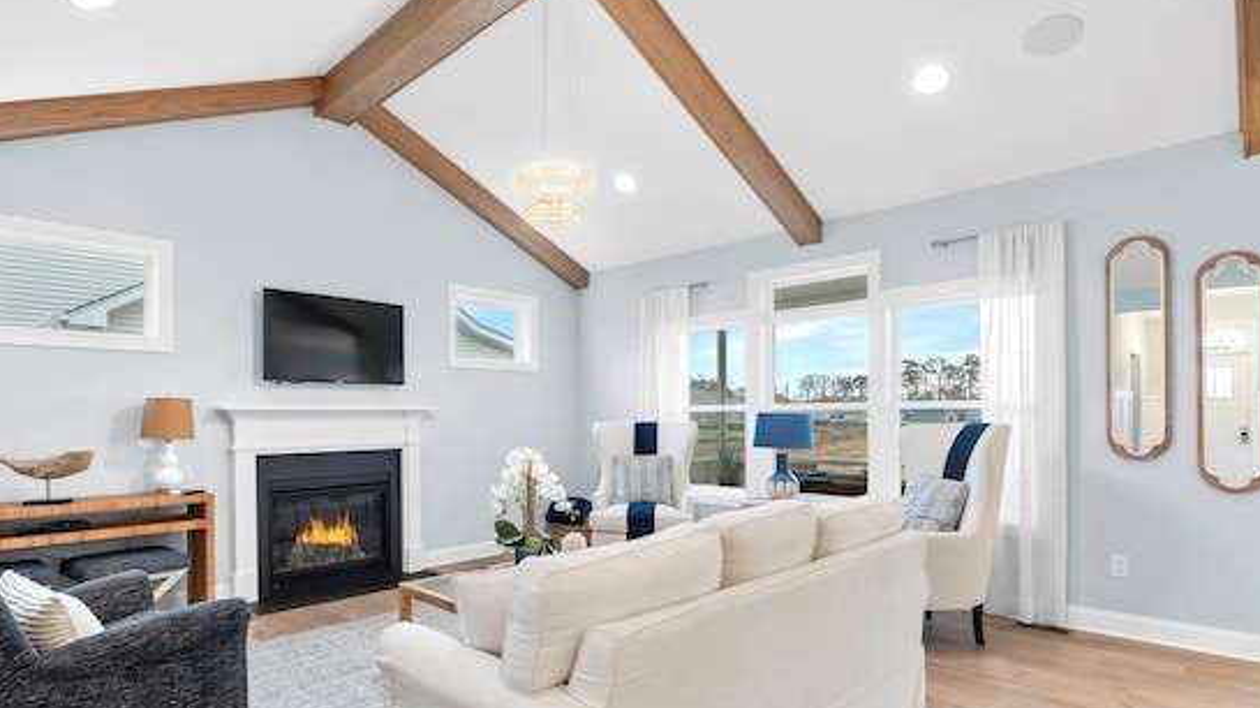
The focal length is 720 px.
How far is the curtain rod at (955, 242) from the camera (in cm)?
464.5
